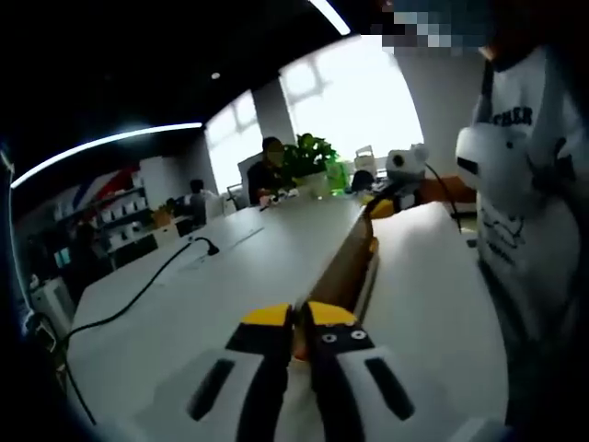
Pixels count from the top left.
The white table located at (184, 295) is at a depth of 30.4 centimeters.
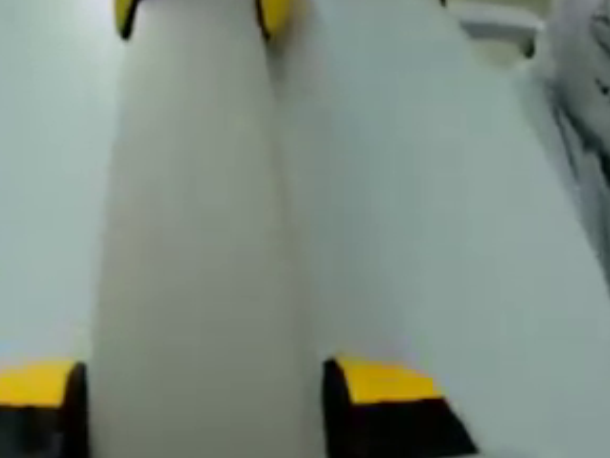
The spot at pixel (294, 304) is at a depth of 10.5 centimeters.
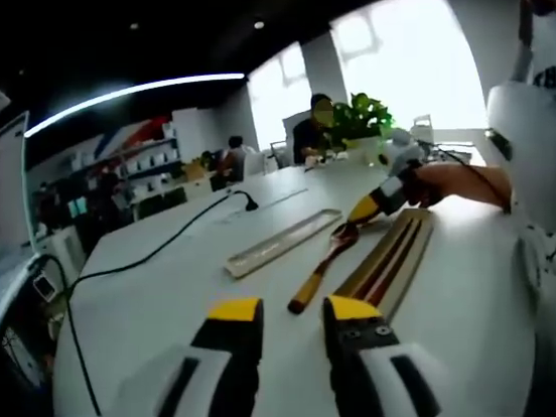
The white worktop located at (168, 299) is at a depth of 23.8 centimeters.
